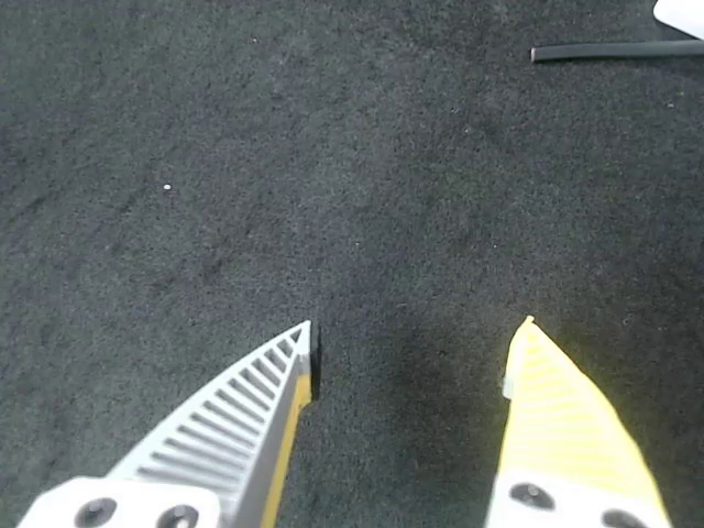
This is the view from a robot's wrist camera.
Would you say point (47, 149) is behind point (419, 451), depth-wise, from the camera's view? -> Yes
